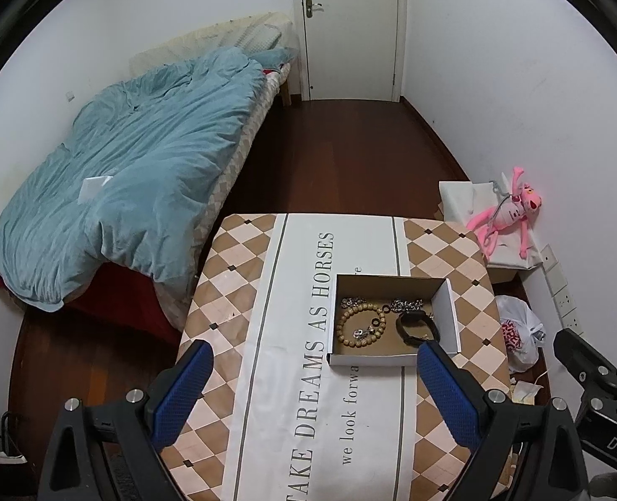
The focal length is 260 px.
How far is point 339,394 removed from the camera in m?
0.295

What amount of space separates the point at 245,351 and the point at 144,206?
0.973 ft

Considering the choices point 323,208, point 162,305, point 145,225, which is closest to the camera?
point 145,225

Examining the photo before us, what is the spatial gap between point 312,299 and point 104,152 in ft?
2.969

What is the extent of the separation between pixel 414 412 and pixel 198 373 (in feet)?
0.994

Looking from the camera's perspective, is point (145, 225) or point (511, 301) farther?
point (511, 301)

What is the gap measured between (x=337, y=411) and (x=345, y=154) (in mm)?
1363

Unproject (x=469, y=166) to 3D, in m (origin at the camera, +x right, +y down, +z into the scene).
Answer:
(0.798, -0.436, 1.057)

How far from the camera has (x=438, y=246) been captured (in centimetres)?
43.0

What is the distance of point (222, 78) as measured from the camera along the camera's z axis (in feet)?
3.126

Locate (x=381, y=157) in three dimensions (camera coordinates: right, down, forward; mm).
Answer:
(413, -535, 1367)

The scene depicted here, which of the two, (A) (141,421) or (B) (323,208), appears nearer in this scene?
(A) (141,421)

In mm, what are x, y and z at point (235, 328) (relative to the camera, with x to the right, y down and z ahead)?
(-109, 116, 361)

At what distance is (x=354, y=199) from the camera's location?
1.157 m

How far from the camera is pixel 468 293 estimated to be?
1.203 ft

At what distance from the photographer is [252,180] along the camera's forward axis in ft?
4.239

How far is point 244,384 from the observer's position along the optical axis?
0.309 metres

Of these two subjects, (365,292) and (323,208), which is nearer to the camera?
(365,292)

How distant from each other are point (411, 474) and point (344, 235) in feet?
1.311

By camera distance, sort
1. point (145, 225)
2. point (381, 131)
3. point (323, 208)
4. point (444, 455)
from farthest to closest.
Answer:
1. point (381, 131)
2. point (323, 208)
3. point (145, 225)
4. point (444, 455)

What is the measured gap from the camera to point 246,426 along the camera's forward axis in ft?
0.890

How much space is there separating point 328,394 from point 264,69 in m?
1.627

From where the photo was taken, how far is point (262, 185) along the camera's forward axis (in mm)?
1258
